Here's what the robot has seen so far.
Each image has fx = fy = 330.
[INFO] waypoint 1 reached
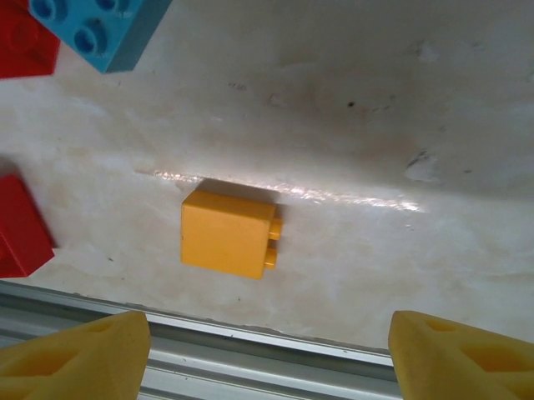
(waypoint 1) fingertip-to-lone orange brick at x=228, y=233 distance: 0.05 metres
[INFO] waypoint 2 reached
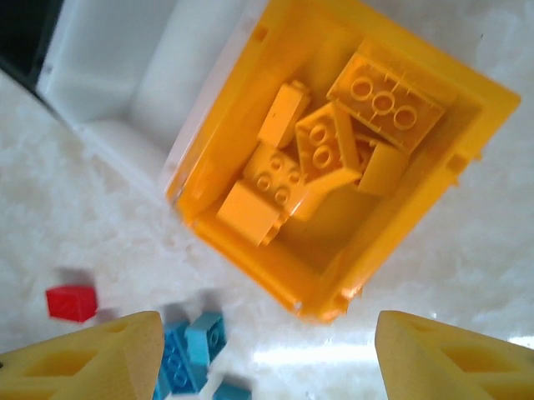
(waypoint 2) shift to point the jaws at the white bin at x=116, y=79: left 0.12 metres, up 0.05 metres
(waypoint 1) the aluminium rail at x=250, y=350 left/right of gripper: left
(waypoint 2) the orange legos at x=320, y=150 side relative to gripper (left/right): right
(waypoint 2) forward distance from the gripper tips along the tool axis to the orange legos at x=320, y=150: 0.13 metres
